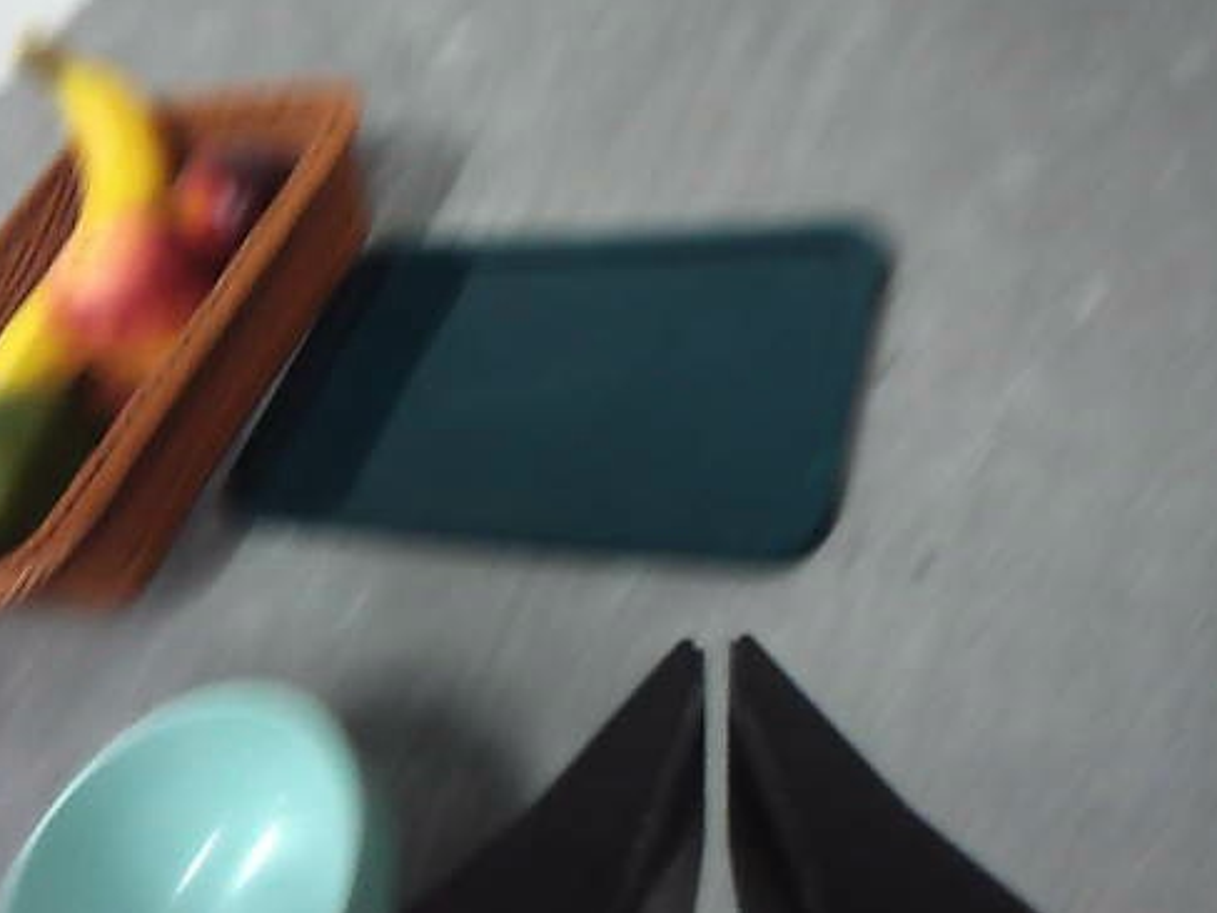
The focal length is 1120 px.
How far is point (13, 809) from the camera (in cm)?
42.5
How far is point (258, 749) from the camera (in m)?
0.356
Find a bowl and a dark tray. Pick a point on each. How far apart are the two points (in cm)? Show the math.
Bowl: at (170, 844), depth ≈ 36.1 cm
Dark tray: at (569, 422), depth ≈ 44.2 cm
Difference in the image plane ≈ 17.7 cm
Depth difference = 44.2 - 36.1 = 8.1 cm
Total distance = √(difference in the image plane² + depth difference²) = √(17.7² + 8.1²) = 19.5 cm
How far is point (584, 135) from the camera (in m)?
0.557
